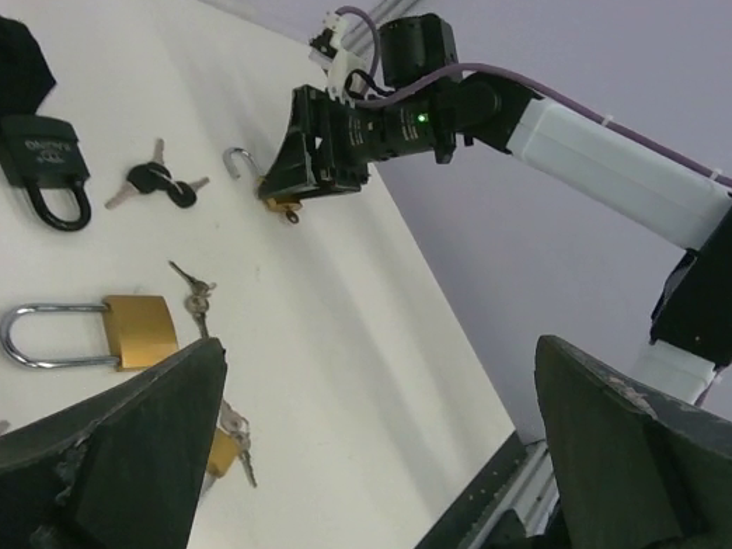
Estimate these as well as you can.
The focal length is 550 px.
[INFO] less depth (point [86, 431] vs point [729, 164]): point [86, 431]
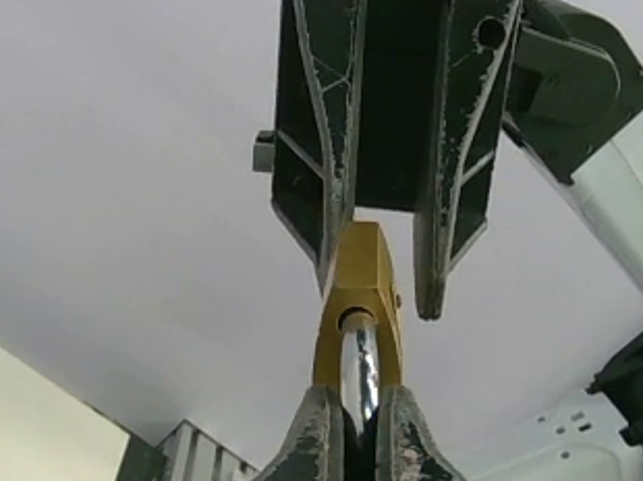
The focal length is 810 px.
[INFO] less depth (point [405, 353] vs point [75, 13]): point [75, 13]
